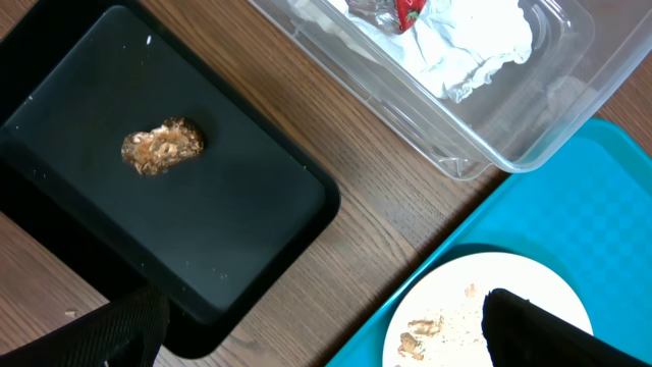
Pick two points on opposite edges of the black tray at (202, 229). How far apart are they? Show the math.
Physical span ~ 19.0 cm
Edge pixels: (55, 254), (216, 75)
Apparent span = sqrt((216 - 55)**2 + (254 - 75)**2) = 241 px
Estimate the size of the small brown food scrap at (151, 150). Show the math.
Physical span ~ 6.6 cm
Edge pixels: (125, 161), (199, 132)
Apparent span = sqrt((199 - 125)**2 + (161 - 132)**2) = 79 px
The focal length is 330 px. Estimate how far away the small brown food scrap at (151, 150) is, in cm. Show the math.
Depth = focal length * physical span / apparent span = 330 * 6.6 / 79 = 27.6 cm
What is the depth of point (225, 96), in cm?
29.1
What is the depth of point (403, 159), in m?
0.302
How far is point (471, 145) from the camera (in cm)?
21.4
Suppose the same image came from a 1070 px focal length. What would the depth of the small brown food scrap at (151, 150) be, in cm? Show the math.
Depth = focal length * physical span / apparent span = 1070 * 6.6 / 79 = 89.4 cm
